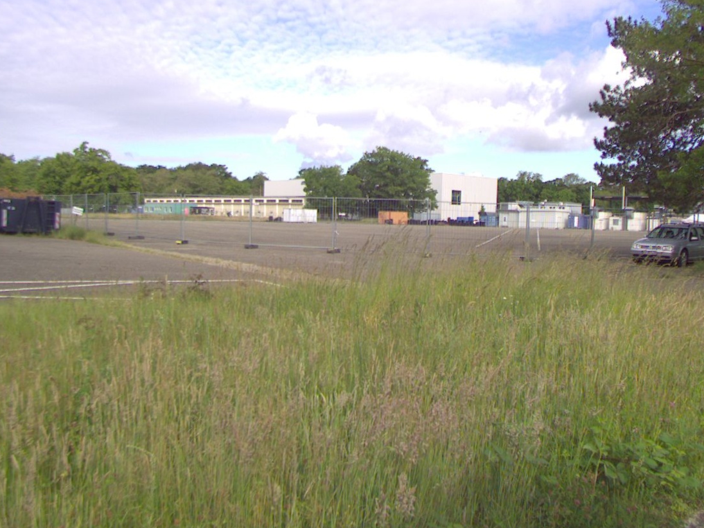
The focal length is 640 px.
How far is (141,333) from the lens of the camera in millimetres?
5272

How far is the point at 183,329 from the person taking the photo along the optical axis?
5.21 m

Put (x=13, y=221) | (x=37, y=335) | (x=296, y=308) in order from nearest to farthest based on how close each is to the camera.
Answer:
1. (x=37, y=335)
2. (x=296, y=308)
3. (x=13, y=221)

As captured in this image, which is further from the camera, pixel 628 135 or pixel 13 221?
pixel 13 221

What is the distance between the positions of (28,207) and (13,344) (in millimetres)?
26436

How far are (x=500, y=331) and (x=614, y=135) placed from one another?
22951 mm

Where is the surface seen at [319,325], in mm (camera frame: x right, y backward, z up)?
(-288, -5879, -537)

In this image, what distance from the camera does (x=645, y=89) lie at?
2228cm

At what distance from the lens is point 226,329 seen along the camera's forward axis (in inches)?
220

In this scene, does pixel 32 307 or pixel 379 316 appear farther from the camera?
pixel 32 307

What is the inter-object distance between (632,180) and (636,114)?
2.53 metres

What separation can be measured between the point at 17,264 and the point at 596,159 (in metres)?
22.4

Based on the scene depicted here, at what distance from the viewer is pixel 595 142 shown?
28664 millimetres

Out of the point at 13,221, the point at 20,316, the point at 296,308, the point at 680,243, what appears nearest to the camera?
the point at 20,316

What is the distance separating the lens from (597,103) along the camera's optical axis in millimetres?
26729

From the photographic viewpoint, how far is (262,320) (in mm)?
5844

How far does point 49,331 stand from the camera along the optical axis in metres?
5.18

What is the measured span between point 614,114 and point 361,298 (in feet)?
81.2

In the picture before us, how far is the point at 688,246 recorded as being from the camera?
21.9m

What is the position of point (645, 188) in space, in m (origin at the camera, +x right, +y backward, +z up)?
(12.19, -26.07, 3.02)

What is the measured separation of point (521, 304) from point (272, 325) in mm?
2522

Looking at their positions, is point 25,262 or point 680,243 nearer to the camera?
point 25,262

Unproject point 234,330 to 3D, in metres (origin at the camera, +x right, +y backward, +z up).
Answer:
(-1.05, -5.81, -0.57)
